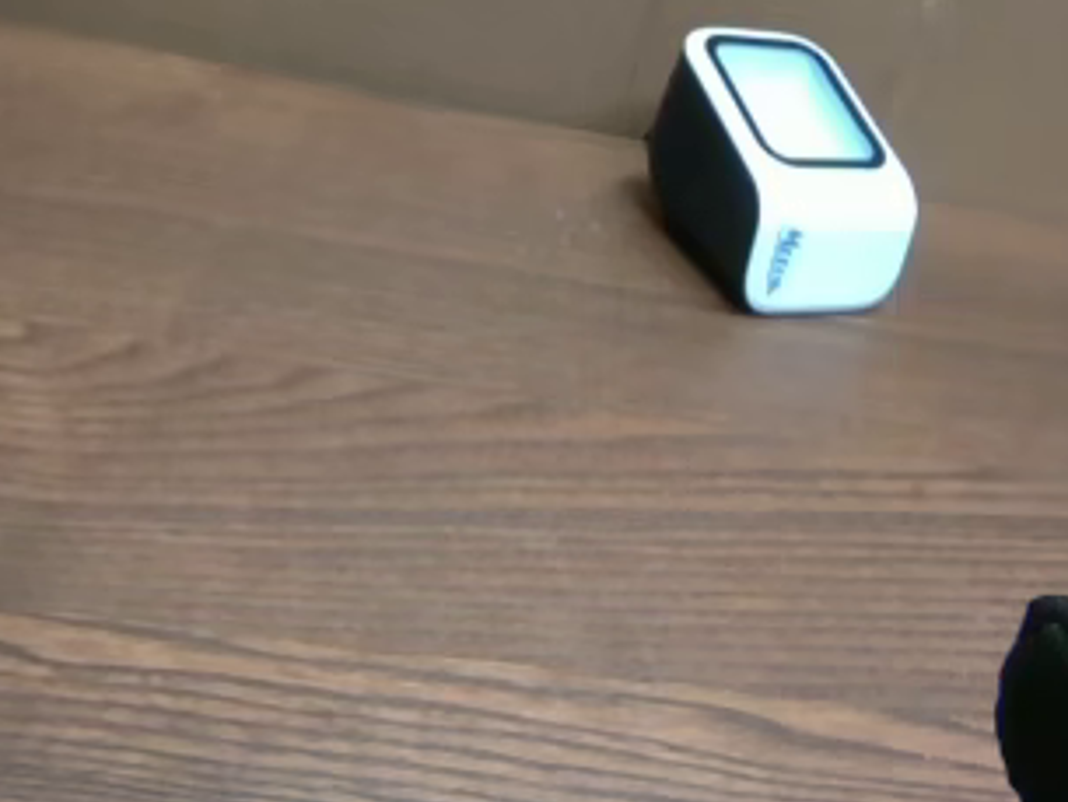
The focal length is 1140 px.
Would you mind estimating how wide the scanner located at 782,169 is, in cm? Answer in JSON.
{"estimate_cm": 11.6}
